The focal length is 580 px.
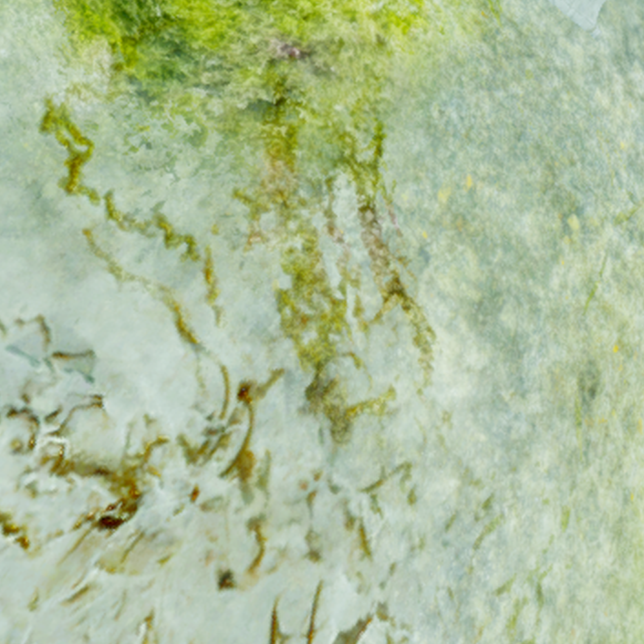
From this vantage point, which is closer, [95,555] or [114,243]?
[95,555]

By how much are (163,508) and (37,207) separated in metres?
1.21

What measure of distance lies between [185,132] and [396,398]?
1.43 m

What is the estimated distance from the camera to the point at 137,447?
2.16 m

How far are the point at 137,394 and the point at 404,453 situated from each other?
111 cm

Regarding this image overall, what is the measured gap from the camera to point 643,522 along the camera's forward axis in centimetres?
316

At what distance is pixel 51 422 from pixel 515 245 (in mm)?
2205

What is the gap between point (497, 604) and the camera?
2.61 metres

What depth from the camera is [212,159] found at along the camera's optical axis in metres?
2.39

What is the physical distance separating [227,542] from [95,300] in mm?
1028

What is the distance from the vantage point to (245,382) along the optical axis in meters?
2.30

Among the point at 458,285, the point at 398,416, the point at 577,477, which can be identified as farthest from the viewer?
the point at 577,477

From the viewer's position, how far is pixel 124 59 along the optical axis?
2.37 meters

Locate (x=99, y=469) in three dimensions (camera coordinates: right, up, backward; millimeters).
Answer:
(-793, -523, -2108)

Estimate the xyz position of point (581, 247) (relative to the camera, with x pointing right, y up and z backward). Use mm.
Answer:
(1384, 403, -3102)

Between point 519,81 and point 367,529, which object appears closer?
point 367,529

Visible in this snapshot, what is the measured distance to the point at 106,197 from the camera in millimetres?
2262

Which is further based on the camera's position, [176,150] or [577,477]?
[577,477]

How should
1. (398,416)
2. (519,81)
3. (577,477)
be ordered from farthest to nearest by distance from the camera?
(519,81) > (577,477) > (398,416)

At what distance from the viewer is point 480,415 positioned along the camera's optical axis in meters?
2.67

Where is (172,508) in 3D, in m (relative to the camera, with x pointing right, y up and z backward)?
(-0.55, -0.68, -2.16)

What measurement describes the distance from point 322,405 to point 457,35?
79.9 inches

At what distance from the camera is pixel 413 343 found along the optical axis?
258cm
